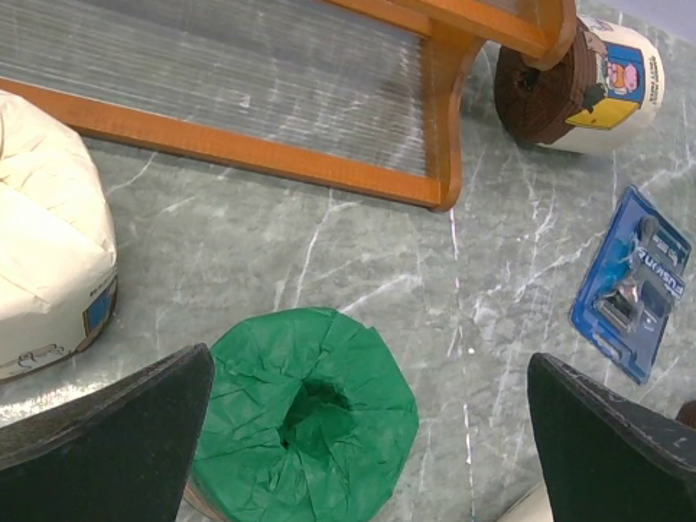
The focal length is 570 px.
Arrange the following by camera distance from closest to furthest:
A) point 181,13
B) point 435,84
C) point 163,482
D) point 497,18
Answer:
point 163,482, point 497,18, point 181,13, point 435,84

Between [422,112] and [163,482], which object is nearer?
[163,482]

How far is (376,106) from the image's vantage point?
48.9cm

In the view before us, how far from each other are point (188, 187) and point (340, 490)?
9.36 inches

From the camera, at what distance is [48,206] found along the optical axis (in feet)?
0.817

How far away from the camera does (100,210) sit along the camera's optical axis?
0.258 metres

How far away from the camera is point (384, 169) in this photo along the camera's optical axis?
0.437m

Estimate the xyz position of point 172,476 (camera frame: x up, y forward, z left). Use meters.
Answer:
(-0.048, 0.125, 0.039)

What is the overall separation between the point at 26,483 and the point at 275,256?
0.330 metres

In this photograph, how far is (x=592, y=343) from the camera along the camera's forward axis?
0.491m

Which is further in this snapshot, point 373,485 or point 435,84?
point 435,84

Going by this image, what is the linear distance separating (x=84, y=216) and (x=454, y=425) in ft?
0.943

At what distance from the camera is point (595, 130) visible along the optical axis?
0.494 m

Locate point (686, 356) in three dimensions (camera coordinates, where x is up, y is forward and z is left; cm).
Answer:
(-9.5, 53.4, -33.9)

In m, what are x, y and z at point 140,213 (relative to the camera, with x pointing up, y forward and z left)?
(0.031, 0.381, 0.135)

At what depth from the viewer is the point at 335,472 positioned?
0.840ft

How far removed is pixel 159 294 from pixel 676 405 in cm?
46.8

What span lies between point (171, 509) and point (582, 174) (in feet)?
1.770

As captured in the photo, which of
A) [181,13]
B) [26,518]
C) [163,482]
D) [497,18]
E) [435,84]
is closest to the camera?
[26,518]

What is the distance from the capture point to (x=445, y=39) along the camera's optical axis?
0.489m

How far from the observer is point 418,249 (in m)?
0.455

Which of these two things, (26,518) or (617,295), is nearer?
(26,518)

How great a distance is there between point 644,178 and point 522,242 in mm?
212
